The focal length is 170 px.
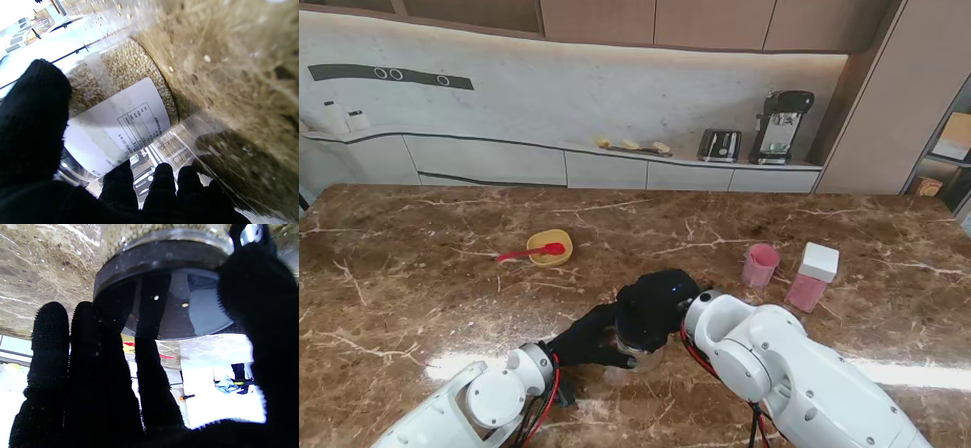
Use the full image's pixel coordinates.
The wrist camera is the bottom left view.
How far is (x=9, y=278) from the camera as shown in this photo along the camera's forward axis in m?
0.203

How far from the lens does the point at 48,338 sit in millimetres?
87

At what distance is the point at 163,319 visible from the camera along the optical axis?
110mm

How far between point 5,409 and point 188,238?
589mm

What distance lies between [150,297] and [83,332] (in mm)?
45

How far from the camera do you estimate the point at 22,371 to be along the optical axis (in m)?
0.486

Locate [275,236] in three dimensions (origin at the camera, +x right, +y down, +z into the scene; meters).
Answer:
(0.121, -0.098, 0.181)

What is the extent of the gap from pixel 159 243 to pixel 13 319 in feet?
1.203

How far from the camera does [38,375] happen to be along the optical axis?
0.082 m

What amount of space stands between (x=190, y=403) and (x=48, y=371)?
4.031 ft

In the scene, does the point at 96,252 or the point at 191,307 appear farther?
the point at 96,252

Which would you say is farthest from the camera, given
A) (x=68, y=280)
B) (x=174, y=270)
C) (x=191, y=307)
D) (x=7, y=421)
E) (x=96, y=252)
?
(x=7, y=421)

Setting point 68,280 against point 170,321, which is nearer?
point 170,321

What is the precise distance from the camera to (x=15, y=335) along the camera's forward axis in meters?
0.395

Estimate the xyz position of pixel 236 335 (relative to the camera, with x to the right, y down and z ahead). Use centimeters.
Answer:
(21.6, -0.1, 46.2)

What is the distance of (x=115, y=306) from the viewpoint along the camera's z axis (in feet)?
0.325

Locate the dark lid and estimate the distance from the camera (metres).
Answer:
(163, 261), 0.076 metres

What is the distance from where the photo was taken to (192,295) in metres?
0.090
